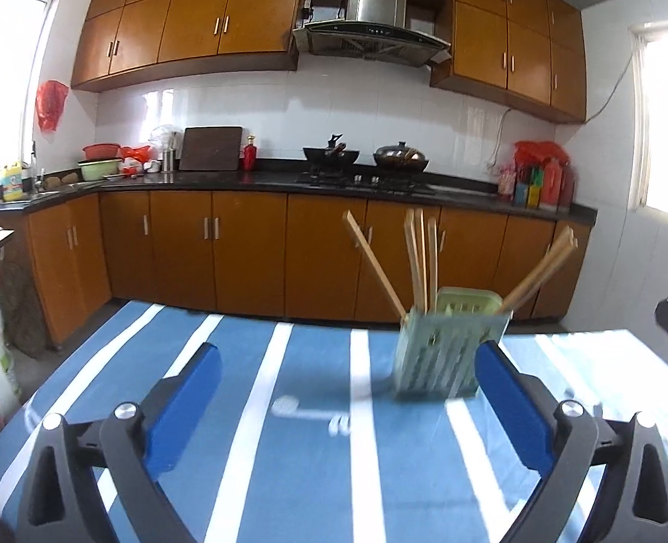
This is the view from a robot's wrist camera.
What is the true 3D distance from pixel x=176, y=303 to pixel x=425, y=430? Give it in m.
1.60 m.
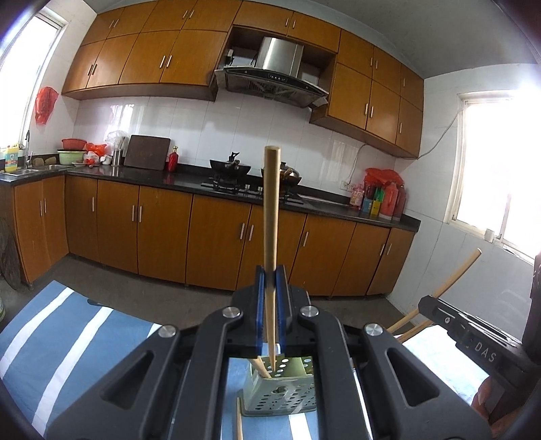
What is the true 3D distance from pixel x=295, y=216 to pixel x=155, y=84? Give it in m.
1.43 m.
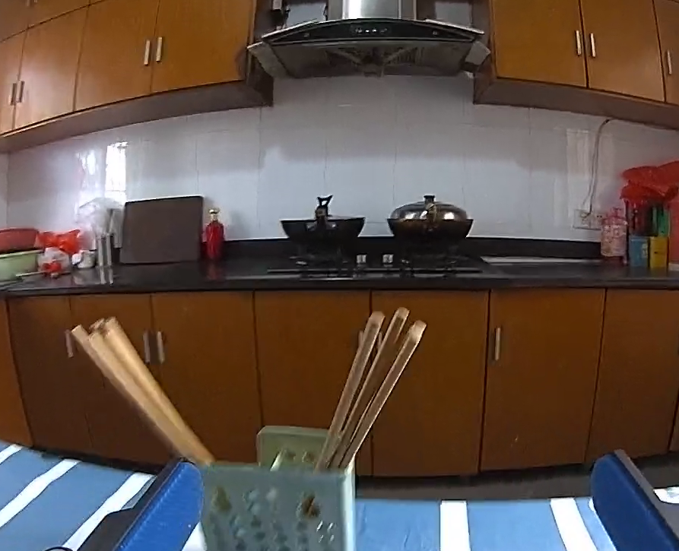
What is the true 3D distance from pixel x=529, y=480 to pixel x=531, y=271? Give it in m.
0.76 m.
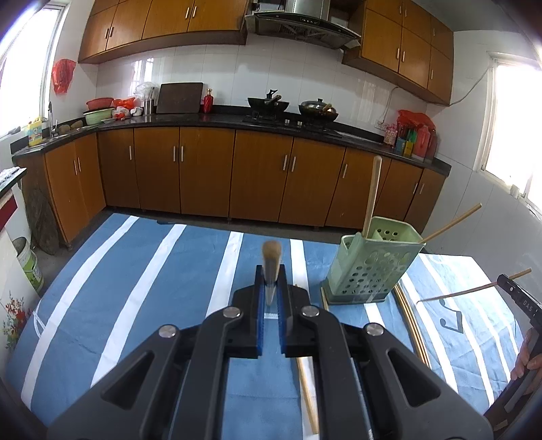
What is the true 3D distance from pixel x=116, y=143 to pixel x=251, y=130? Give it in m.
1.01 m.
